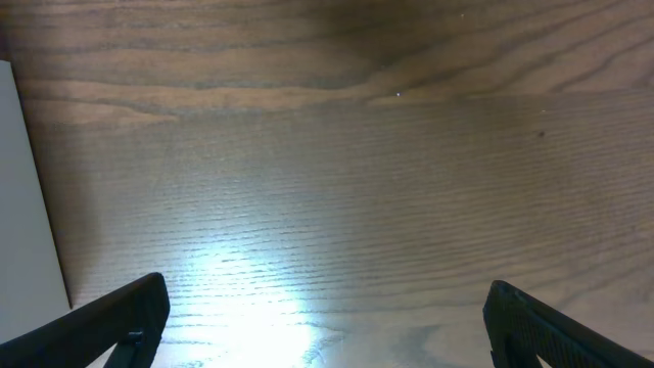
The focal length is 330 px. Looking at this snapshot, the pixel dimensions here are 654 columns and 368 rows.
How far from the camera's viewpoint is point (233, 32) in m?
0.235

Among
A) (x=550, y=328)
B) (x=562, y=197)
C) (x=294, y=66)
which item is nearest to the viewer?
(x=550, y=328)

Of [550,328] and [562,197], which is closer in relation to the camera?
[550,328]

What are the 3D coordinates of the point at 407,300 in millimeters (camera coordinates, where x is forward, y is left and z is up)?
(267, -67, -95)

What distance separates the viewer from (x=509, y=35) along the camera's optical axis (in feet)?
0.805

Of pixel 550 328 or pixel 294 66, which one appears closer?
pixel 550 328

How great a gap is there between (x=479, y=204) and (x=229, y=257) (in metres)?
0.199

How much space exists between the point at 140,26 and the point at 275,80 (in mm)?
101

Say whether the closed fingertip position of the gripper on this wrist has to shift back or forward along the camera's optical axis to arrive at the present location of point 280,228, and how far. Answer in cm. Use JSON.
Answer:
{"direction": "forward", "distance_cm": 16.0}

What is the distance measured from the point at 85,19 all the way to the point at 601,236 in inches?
16.77

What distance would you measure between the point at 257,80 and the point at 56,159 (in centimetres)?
15.7

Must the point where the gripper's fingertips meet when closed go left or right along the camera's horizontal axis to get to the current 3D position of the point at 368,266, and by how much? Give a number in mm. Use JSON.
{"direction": "right", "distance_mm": 35}

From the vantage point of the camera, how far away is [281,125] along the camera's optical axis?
245mm

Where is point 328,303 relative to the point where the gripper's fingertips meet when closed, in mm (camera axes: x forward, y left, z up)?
(169, -4, -61)

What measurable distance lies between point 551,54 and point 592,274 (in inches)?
7.16

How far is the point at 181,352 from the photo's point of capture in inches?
10.33

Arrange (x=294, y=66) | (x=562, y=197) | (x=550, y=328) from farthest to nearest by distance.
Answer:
1. (x=562, y=197)
2. (x=294, y=66)
3. (x=550, y=328)

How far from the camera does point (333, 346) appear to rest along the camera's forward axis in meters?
0.269

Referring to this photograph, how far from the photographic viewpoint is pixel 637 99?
0.256m

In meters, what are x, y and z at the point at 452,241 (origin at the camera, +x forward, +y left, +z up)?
(0.263, -0.102, -0.047)

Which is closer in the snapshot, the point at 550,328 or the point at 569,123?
the point at 550,328

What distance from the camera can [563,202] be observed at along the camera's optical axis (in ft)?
0.865

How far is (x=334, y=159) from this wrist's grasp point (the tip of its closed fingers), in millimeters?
164

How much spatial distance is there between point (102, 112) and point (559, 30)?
1.125ft

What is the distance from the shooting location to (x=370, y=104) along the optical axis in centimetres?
24.6

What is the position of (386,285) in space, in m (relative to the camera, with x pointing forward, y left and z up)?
(0.265, -0.050, -0.082)

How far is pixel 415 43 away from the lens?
24.3 cm
